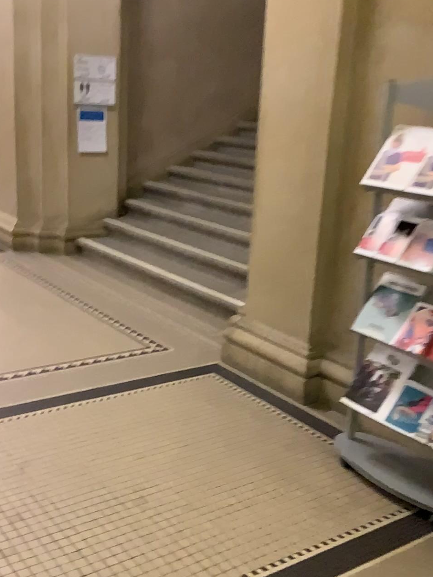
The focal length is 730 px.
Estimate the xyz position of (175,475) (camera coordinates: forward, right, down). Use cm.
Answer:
(297, -17, 76)

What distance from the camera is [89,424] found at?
133 inches

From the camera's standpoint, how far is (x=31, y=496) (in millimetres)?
2729

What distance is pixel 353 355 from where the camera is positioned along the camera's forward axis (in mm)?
3419

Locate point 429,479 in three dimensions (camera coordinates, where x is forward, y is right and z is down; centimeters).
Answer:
(292, 85, 76)

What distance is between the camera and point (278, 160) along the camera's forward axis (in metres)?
3.82

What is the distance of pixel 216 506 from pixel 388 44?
2136 millimetres

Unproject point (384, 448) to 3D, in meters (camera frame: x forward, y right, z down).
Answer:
(3.11, 0.72, 0.68)

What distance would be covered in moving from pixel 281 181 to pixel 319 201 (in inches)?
11.2

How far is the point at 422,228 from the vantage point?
2870mm

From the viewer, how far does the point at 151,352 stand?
432 centimetres

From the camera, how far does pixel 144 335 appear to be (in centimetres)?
459

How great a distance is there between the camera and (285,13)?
3.65 m

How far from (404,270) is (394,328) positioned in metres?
0.23

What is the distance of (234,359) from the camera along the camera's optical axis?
4.19m
